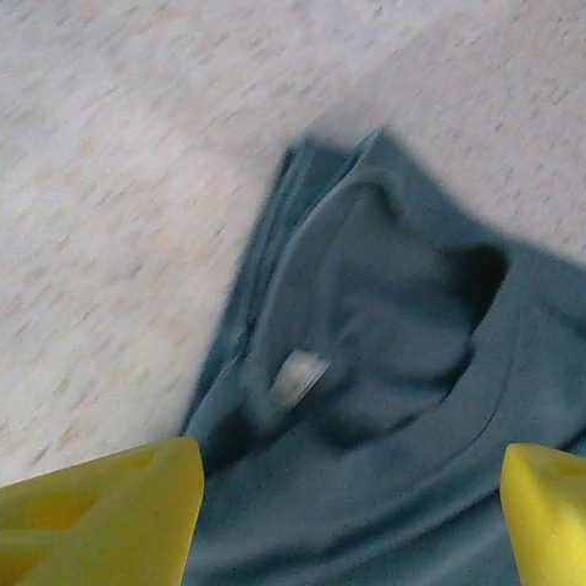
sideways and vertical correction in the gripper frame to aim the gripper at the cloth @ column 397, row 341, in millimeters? 22 millimeters to the right, then 52 millimeters down
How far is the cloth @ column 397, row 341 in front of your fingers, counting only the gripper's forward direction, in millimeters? 126 millimeters
